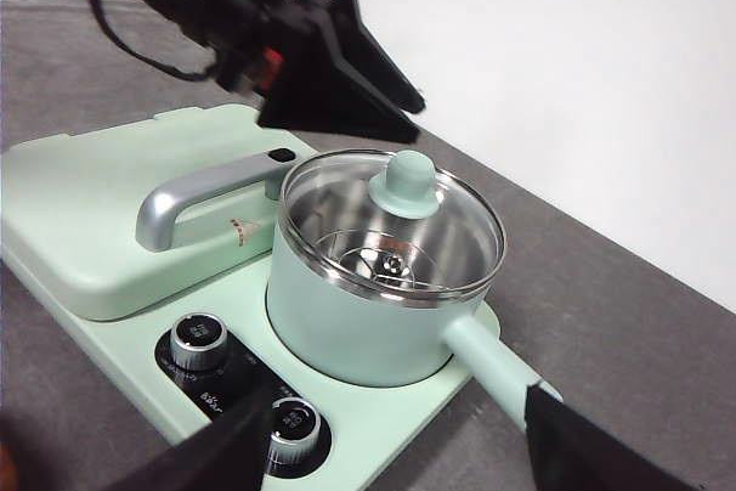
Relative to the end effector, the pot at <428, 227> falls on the right.
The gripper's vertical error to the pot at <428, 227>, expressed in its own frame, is 35 millimeters down.
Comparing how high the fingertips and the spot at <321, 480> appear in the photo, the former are higher.
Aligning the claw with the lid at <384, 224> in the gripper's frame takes 10 millimeters to the left and 29 millimeters down.
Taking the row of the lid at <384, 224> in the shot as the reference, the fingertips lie below it.
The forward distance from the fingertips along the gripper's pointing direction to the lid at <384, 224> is 249 millimeters.
